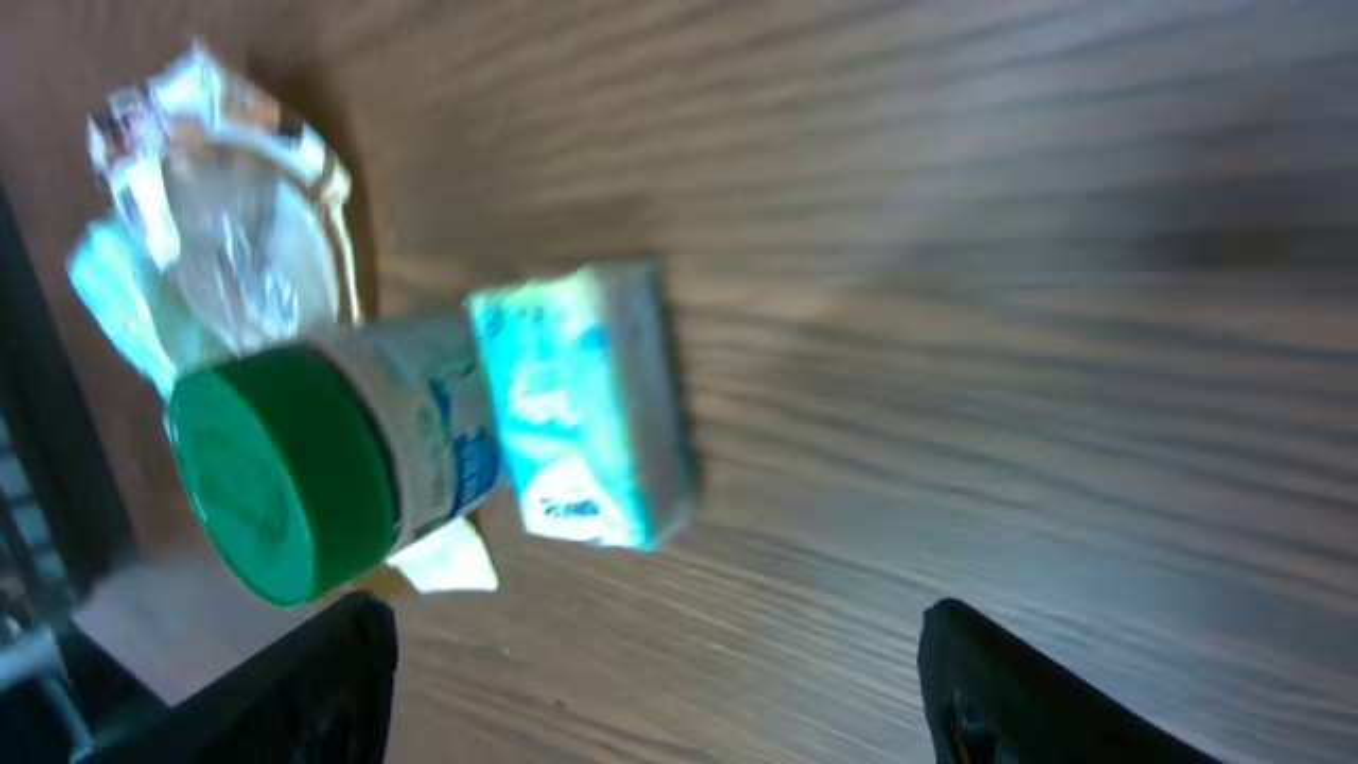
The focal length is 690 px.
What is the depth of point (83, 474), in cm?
50.0
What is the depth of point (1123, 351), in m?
0.131
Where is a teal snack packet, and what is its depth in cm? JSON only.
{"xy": [567, 330], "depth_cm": 17.0}
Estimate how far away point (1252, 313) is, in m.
0.119
